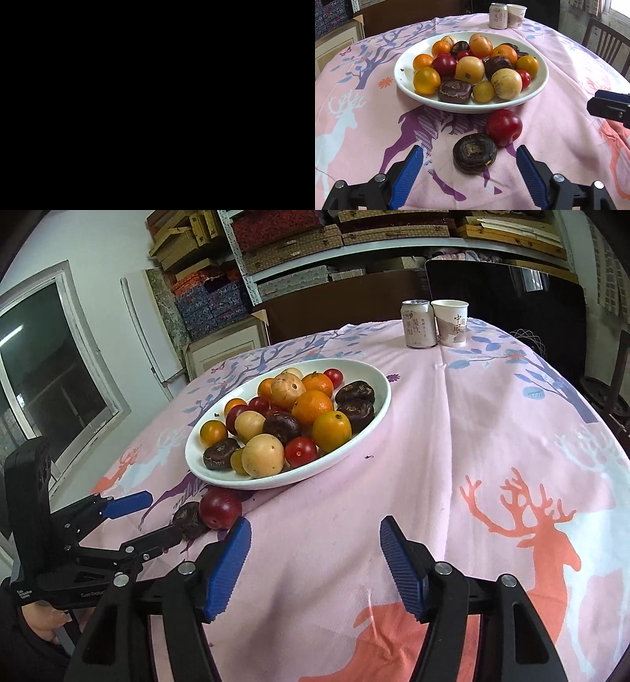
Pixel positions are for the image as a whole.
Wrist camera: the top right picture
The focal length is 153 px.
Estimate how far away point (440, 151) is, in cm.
16.1
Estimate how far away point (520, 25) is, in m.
0.47
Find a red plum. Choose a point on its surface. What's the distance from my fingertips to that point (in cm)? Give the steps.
Where the fingertips would meet: at (469, 148), depth ≈ 13.1 cm
Red plum: at (504, 127), depth ≈ 14.6 cm
Forward = object depth - fingertip depth = 14.6 - 13.1 = 1.5 cm
Right of the fingertips ≈ 3.5 cm
Down from the fingertips ≈ -1.7 cm
Straight-line distance = √(forward² + right² + down²) = √(1.5² + 3.5² + (-1.7)²) = 4.2 cm
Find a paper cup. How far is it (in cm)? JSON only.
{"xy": [517, 16], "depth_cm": 43.4}
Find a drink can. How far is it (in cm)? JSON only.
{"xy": [498, 16], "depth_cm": 43.0}
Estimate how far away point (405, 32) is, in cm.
47.2
